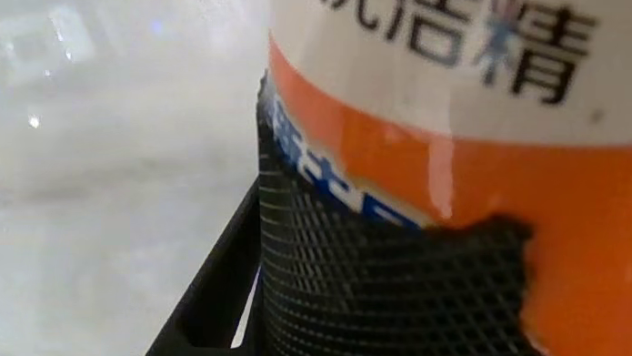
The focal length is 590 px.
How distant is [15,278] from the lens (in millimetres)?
466

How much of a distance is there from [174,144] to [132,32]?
8.6 cm

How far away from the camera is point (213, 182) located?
481 millimetres

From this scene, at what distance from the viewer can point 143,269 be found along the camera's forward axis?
1.598 feet

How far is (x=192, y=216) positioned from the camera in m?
0.482

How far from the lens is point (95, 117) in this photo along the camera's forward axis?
441 mm

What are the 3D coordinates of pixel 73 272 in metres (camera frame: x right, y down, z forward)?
(-0.188, 0.074, 0.475)

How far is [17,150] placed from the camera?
433 millimetres

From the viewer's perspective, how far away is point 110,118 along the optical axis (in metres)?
0.444

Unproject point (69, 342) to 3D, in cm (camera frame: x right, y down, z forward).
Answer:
(-20.8, 14.0, 51.4)

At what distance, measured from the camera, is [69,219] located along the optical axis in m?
0.459

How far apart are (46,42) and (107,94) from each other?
0.050 metres

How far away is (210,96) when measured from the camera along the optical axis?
18.15 inches

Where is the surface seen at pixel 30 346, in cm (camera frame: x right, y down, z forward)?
(-23.6, 14.1, 50.6)
